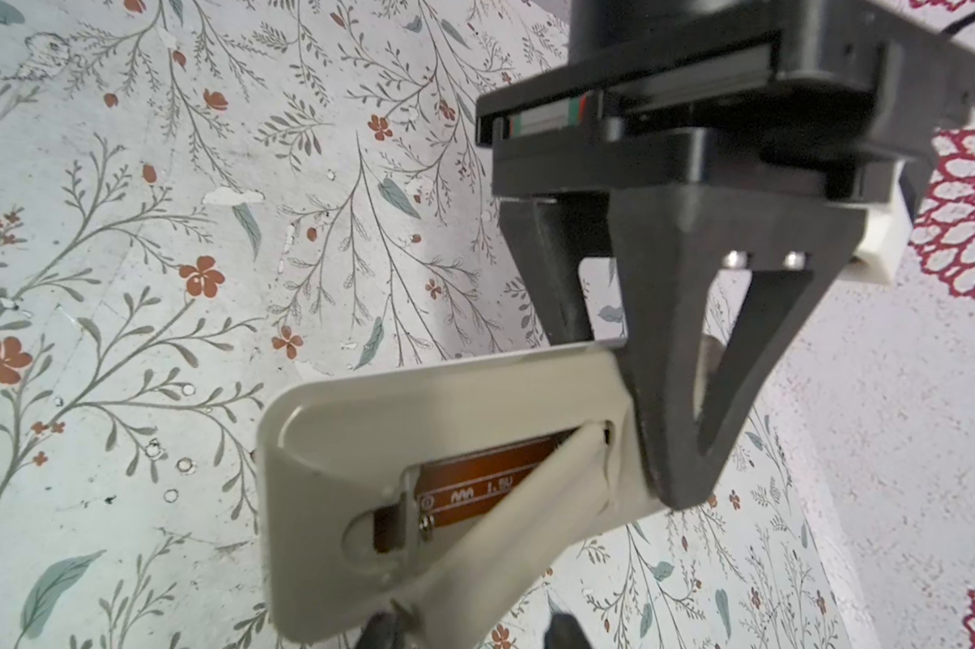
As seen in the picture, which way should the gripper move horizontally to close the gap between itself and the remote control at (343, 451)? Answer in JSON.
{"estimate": "left"}
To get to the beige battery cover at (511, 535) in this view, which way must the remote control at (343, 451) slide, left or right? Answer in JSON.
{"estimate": "right"}
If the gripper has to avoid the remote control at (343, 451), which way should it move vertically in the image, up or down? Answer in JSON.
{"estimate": "down"}
